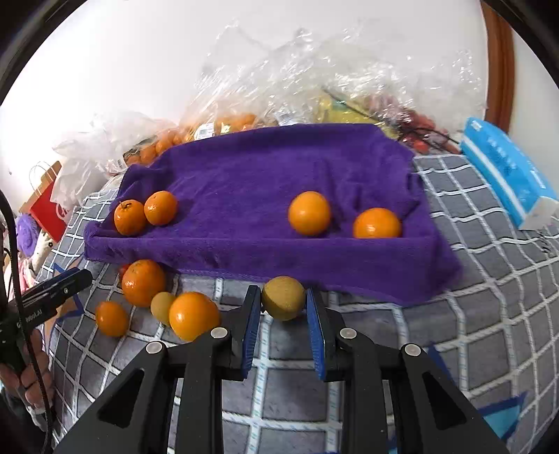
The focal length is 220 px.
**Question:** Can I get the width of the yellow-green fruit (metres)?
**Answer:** 0.023

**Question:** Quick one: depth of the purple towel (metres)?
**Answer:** 0.234

